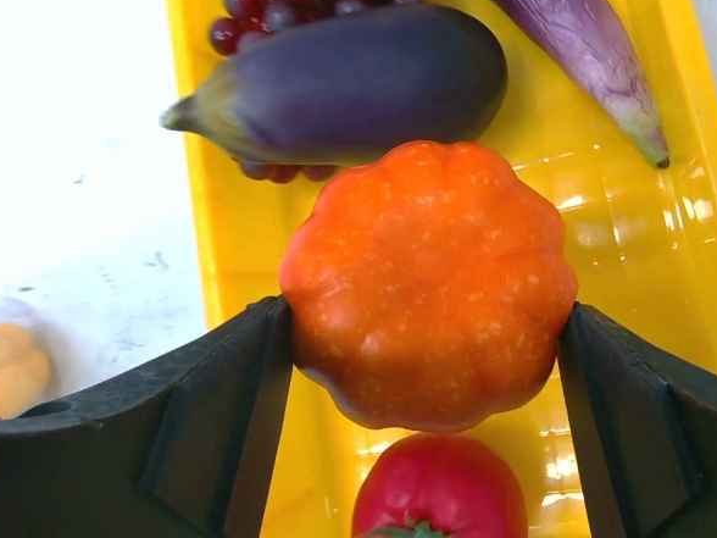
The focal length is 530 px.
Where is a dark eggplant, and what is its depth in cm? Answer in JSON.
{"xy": [351, 82], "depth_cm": 21.3}
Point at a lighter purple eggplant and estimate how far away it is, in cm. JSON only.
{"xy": [571, 26], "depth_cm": 24.2}
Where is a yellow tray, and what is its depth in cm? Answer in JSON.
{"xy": [679, 256], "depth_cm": 25.3}
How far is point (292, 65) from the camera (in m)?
0.208
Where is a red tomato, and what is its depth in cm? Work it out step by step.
Location: (442, 489)
Endpoints: (363, 485), (519, 487)
Span in the image = sqrt((519 - 363)^2 + (487 - 485)^2) = 156 px
Real span: about 6.9 cm
Distance = focal length * real span / span in the image = 530 * 6.9 / 156 = 23.4 cm
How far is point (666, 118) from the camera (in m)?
0.239
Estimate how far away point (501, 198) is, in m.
0.138
